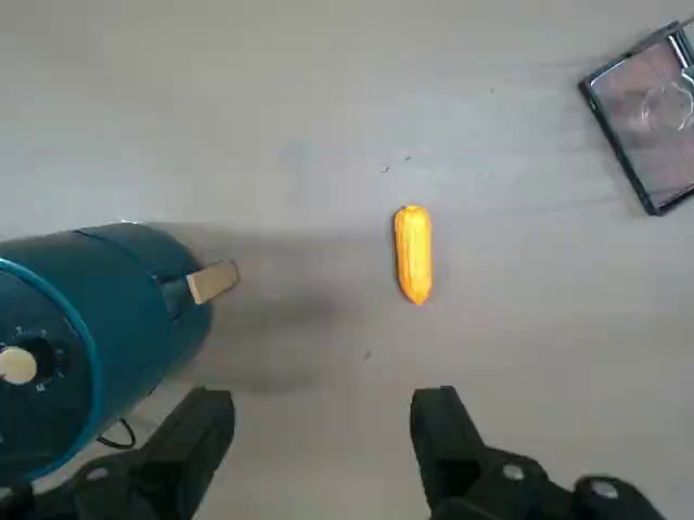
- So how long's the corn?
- Along its longest axis, the corn measures 127 mm.
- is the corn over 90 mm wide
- No
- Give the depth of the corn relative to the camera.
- Measured from the camera, the corn is 543 mm away.
